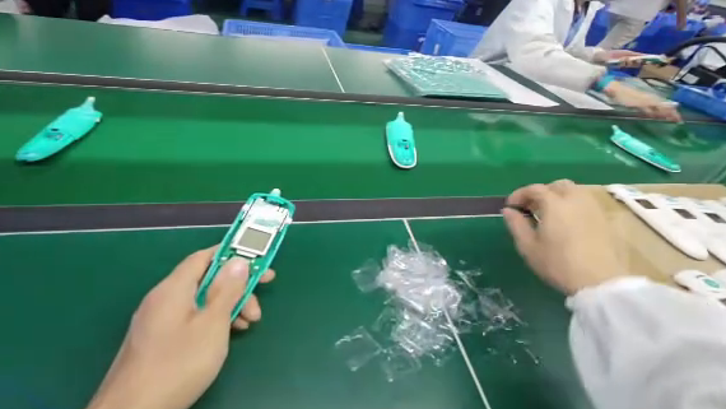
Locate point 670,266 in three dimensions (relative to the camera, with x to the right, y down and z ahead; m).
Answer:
(0.312, 0.079, 0.433)

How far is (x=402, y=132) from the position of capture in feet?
1.99

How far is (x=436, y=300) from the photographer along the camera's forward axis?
0.41 meters

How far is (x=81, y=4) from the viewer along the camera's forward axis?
6.165 ft

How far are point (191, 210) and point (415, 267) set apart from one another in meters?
0.24

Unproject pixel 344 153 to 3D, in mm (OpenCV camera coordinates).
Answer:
(-70, -243, 1444)

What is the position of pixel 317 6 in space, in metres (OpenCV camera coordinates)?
(-0.382, -2.046, 2.744)

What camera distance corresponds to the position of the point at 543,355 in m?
0.40

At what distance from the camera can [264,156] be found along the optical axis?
149.3 cm

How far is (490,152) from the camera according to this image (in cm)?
143.5

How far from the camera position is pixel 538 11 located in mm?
910

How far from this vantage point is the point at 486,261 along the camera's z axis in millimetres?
465

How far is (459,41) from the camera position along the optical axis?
1.85 metres
